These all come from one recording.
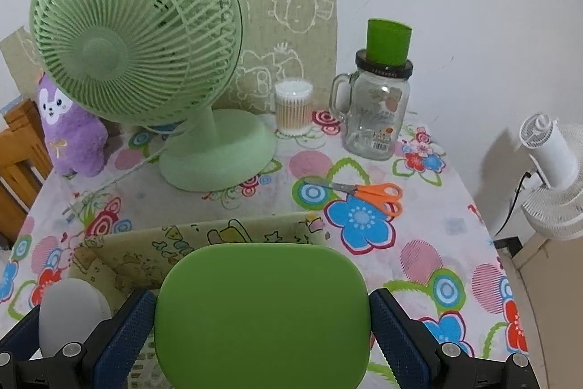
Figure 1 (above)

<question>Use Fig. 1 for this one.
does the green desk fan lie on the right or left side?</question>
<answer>left</answer>
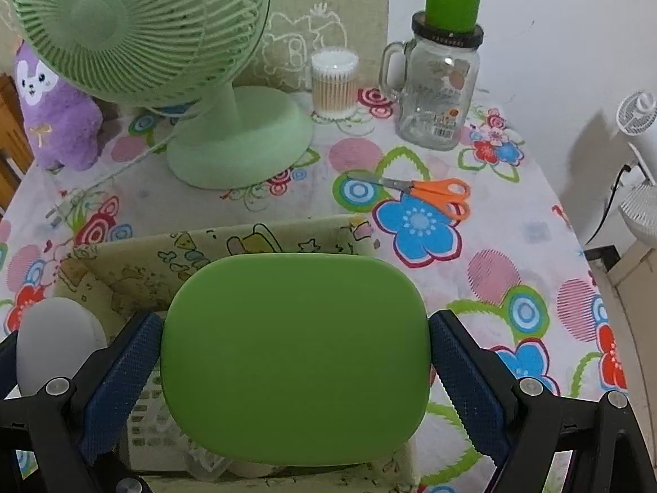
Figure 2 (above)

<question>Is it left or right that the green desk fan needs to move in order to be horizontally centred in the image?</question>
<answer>right</answer>
